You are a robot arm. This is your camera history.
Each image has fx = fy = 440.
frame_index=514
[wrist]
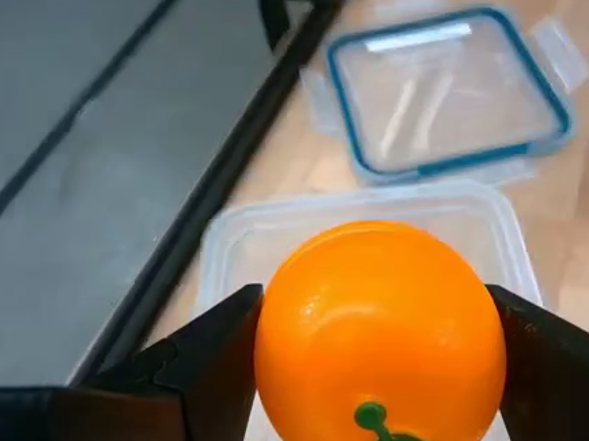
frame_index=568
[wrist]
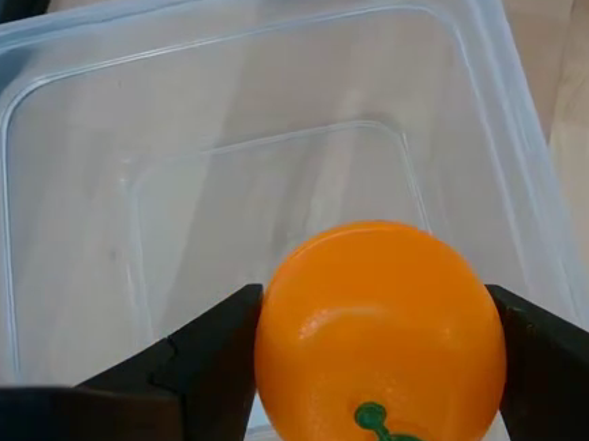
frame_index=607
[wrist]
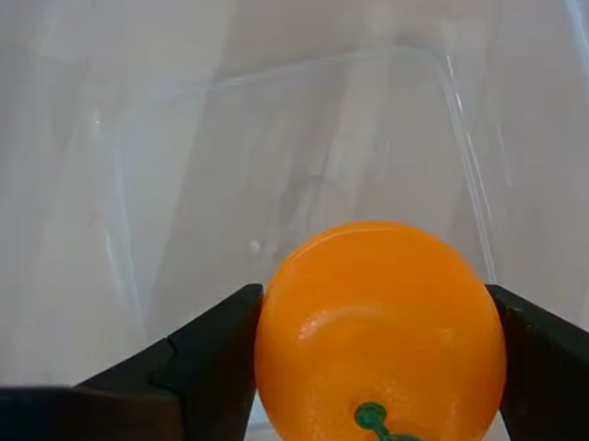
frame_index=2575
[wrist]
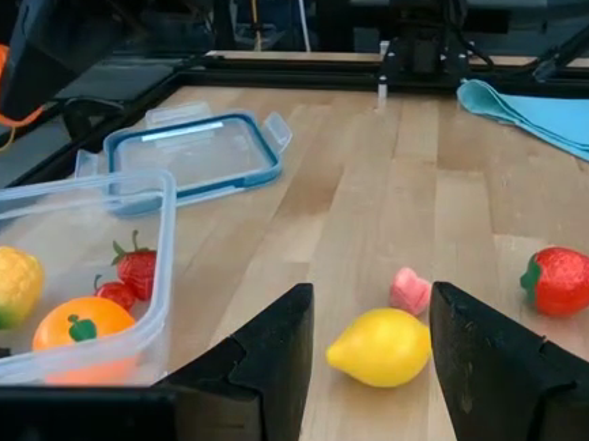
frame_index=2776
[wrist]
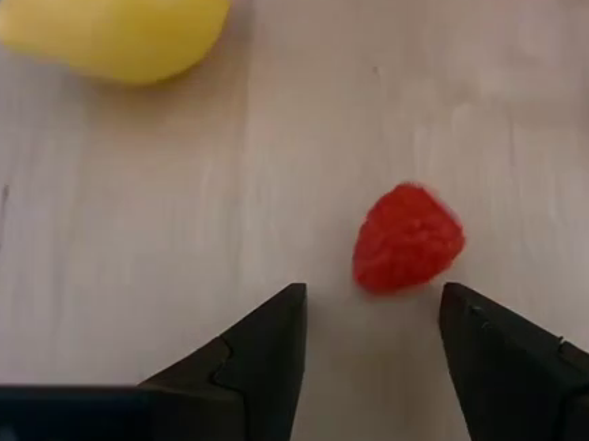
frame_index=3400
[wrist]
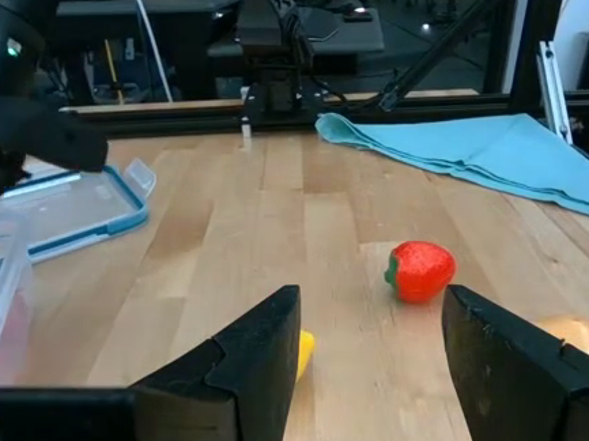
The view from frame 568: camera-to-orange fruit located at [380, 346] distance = 8 cm.
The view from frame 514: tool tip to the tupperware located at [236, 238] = 16 cm.
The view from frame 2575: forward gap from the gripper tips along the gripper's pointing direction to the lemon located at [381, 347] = 10 cm.
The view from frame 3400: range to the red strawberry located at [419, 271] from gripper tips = 20 cm.
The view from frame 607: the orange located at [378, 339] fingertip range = 3 cm.
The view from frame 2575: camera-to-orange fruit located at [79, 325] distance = 23 cm.
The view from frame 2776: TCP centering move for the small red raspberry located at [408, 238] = 1 cm to the right; 2 cm up.
